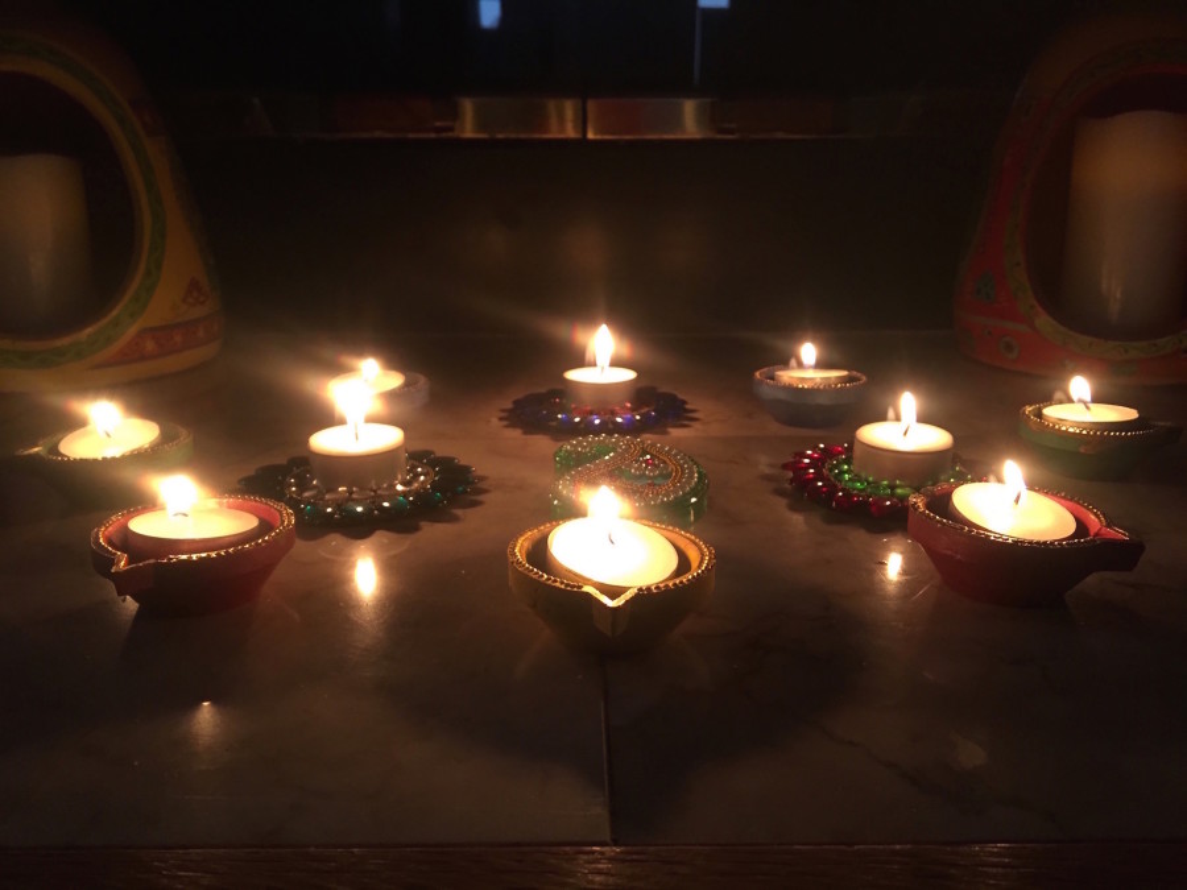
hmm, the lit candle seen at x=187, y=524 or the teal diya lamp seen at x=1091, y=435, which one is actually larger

teal diya lamp

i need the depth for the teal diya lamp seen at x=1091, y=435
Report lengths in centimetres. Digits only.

58

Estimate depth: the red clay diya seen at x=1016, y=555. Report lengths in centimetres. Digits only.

46

